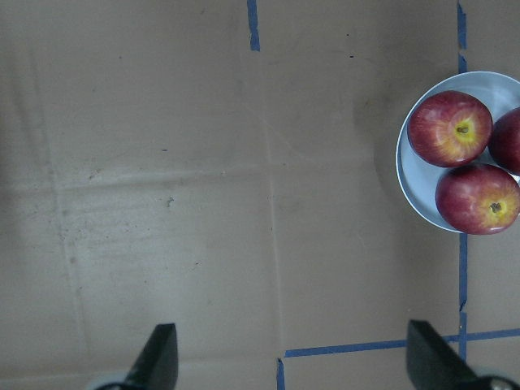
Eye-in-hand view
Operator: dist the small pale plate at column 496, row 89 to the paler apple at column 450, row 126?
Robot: approximately 0.112m
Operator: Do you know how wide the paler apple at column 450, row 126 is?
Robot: approximately 0.078m
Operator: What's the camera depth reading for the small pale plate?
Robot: approximately 0.425m
